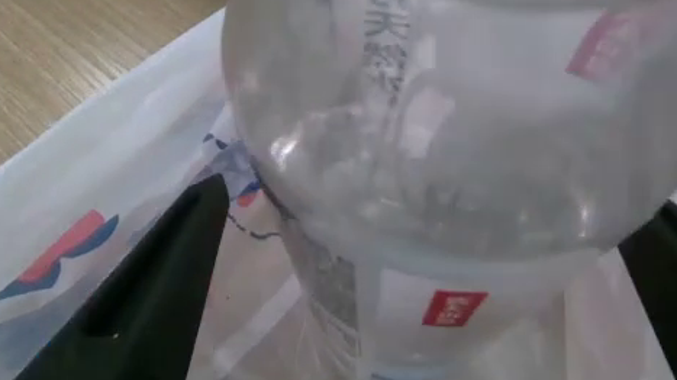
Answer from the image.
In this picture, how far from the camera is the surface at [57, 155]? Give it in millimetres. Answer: The camera is 232 millimeters from the surface at [57, 155].
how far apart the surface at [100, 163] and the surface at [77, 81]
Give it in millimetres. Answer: Looks like 56 millimeters.
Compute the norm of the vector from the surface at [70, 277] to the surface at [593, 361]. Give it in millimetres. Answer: About 219 millimeters apart.
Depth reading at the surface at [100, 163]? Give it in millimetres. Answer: Its depth is about 229 millimeters.
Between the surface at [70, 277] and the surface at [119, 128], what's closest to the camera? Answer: The surface at [70, 277] sits closer.
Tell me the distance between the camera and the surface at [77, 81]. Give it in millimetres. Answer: Maybe 256 millimeters.
